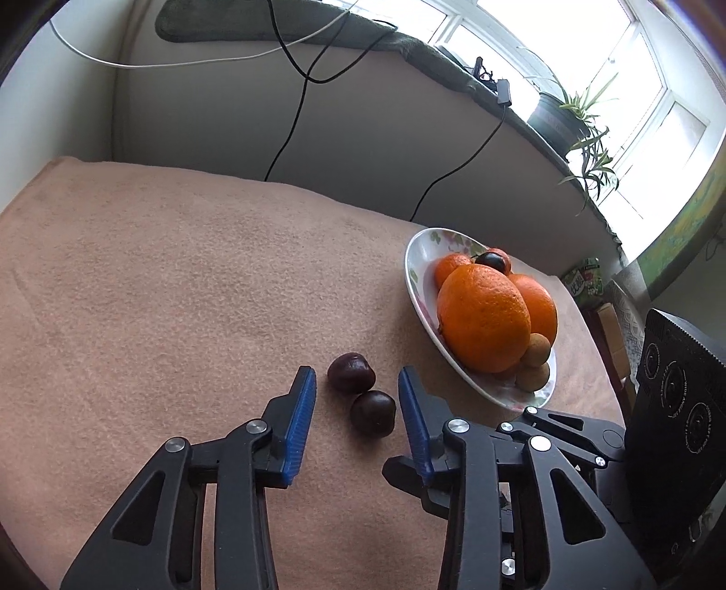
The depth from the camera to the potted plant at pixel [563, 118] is 36 cm.
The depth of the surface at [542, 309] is 19 cm.
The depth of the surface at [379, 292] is 21 cm.
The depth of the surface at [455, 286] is 17 cm.
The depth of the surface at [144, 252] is 14 cm.
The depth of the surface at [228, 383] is 12 cm.
